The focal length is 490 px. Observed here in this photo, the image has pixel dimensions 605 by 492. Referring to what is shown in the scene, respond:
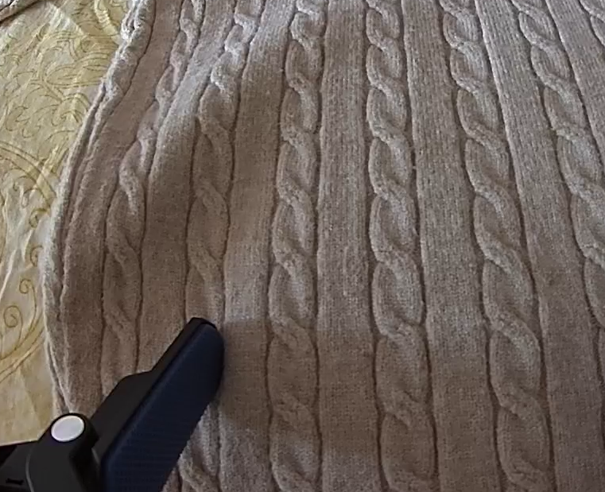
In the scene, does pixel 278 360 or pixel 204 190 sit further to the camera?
pixel 204 190

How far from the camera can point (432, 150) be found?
0.13m

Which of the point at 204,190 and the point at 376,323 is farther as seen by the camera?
the point at 204,190

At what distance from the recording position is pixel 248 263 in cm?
12.6

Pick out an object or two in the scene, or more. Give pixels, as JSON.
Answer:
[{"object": "beige cable-knit sweater", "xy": [432, 116]}]

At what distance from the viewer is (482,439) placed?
0.10 metres

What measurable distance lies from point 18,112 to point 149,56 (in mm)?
73

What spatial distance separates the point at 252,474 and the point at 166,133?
95 millimetres

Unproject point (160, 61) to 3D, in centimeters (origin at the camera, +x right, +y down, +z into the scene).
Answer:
(-5.6, -6.5, 16.7)

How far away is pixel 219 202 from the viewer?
13.4cm

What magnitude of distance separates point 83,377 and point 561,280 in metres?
0.12

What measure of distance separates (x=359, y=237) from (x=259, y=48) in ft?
0.25

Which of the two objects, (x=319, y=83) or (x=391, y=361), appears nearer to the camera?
(x=391, y=361)

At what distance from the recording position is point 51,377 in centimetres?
13.3

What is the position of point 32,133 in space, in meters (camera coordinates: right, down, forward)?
(-0.115, -0.041, 0.178)

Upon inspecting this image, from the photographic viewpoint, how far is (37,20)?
0.22m

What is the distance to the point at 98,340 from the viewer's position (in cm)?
12.2

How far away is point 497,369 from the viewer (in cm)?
10.1
